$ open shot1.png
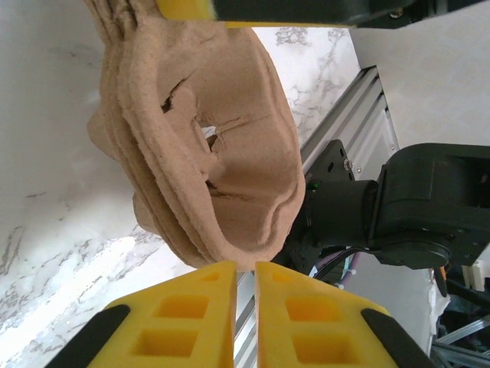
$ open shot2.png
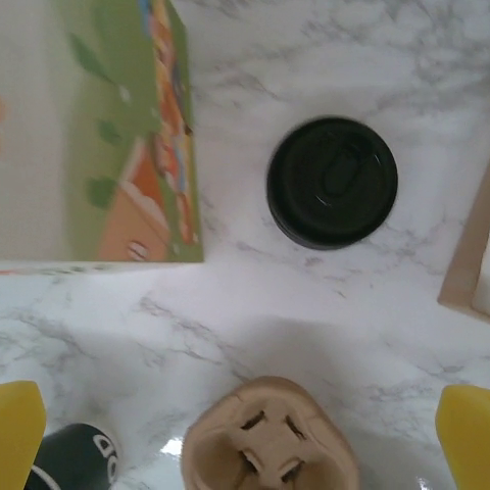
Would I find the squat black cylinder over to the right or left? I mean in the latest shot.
Right.
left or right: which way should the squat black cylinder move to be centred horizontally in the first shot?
Left.
